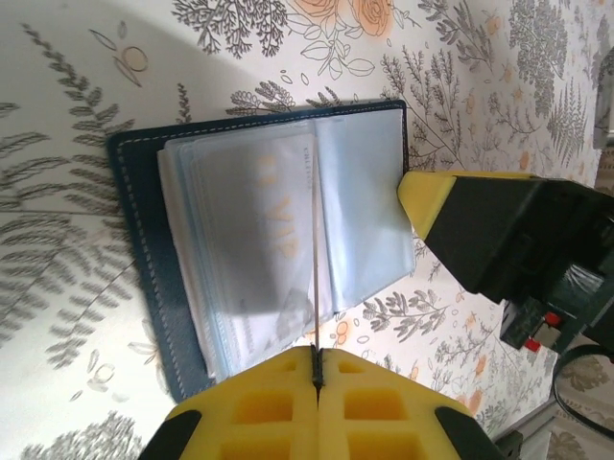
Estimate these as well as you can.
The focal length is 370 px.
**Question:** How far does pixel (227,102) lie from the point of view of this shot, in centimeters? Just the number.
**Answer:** 14

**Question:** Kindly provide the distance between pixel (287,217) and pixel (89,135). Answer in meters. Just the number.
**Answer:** 0.08

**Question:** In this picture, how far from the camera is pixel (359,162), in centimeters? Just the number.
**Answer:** 18

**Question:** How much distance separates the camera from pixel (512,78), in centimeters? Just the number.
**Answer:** 31

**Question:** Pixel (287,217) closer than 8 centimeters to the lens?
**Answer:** No

